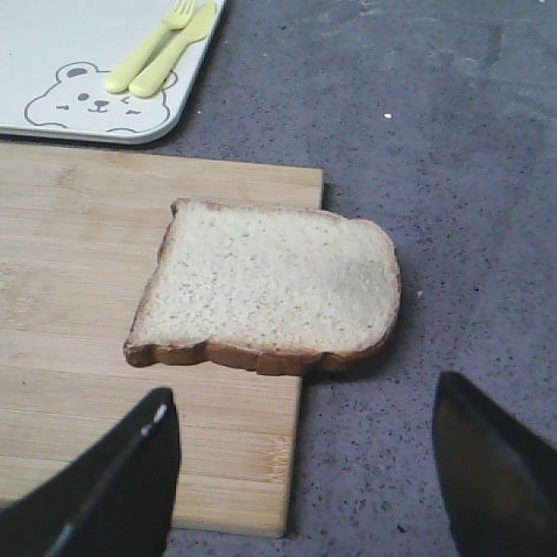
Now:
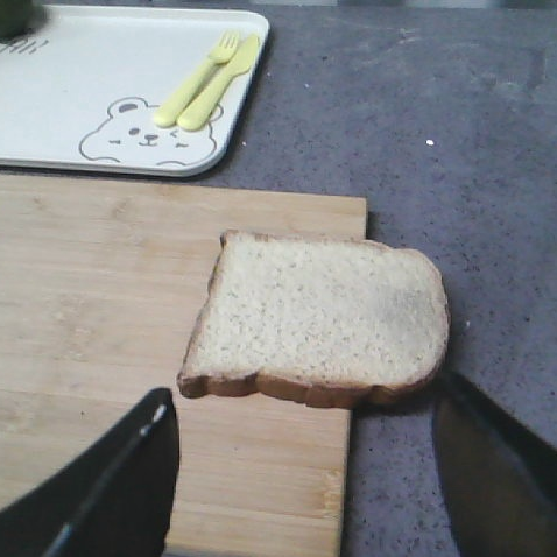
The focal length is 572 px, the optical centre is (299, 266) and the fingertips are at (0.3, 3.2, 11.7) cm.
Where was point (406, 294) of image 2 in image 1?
[358, 264]
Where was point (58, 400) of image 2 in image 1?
out of view
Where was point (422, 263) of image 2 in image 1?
[376, 234]
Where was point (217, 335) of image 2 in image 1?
[166, 303]
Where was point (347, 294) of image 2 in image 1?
[300, 263]
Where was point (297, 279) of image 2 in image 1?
[250, 248]
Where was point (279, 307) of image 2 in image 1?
[230, 276]
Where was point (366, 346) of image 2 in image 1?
[318, 315]
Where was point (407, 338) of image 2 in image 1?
[359, 307]
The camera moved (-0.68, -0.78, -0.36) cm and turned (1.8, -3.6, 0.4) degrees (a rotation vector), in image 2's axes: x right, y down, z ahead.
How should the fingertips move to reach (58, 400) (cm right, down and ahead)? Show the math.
In image 1: out of view, so can't triangulate
Estimated depth ≈ 30.7 cm
Right of the camera ≈ -12.8 cm
Down from the camera ≈ 7.1 cm
Offset = (right, down, depth) - fingertips = (-12.8, 7.1, 30.7) - (0.3, 3.2, 11.7) = (-13.1, 3.9, 19.0) cm
Between the fingers? no
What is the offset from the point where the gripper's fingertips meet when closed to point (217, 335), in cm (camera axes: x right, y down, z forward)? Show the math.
In image 1: (166, 303)
Lens distortion: small
With the camera's turn undone = (166, 303) rotated by (-1.8, 3.6, -0.4) degrees = (203, 321)
Shift in x = 203 - 217 = -14 px
Pixels from centre = 203 - 299 = -96 px
Depth = (focal length · move right - pixels from centre · move ahead) / shift = (572 · (-0.68) - (-96) · (-0.36)) / (-14) = (-388.96 - 34.56) / (-14) = -423.52 / (-14) = 30.3 cm
Right of the camera = (x - centre x) · depth / focal length = (217 - 299) · 30.3 / 572 = -4.3 cm
Down from the camera = (y - centre y) · depth / focal length = (335 - 266) · 30.3 / 572 = 3.7 cm
Offset = (right, down, depth) - fingertips = (-4.3, 3.7, 30.3) - (0.3, 3.2, 11.7) = (-4.6, 0.5, 18.6) cm
Between the fingers? no
